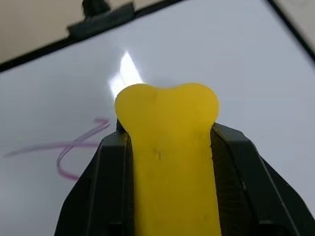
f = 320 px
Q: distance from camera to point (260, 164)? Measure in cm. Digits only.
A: 7.7
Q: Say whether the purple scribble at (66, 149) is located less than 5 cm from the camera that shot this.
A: No.
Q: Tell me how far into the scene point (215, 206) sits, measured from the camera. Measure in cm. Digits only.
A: 8.8
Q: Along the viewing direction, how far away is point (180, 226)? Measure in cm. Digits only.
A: 8.4
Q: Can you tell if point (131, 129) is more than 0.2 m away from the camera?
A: No.
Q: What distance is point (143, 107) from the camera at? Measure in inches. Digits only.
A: 4.0
